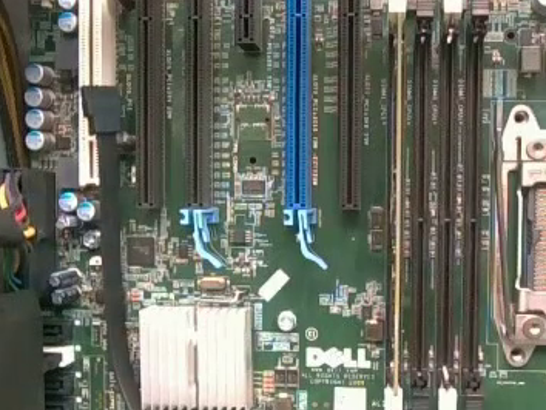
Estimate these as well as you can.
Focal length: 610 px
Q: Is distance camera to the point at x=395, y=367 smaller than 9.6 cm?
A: no
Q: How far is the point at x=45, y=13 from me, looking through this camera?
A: 26.6 cm
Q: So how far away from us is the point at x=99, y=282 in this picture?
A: 26.4 cm
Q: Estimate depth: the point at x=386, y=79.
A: 24.0 cm
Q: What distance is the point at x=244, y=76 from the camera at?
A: 25.1 cm
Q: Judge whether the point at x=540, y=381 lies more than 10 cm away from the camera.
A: yes
